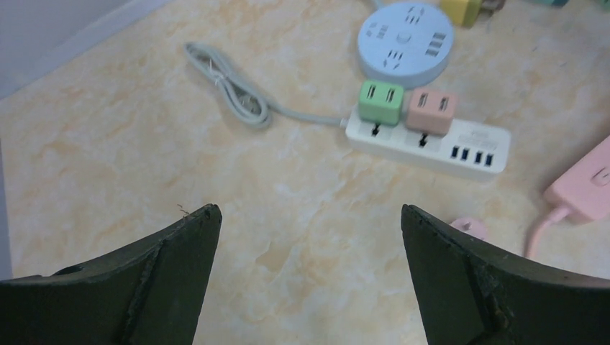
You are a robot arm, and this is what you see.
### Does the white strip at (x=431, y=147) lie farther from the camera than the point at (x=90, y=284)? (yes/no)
Yes

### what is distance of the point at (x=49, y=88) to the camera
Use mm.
I'd estimate 504mm.

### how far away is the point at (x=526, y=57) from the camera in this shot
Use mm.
Estimated at 351mm.

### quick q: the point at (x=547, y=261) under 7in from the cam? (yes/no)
No

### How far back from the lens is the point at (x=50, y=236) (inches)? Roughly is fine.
Depth: 16in.

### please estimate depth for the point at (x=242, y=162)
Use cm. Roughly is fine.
Its depth is about 38cm.

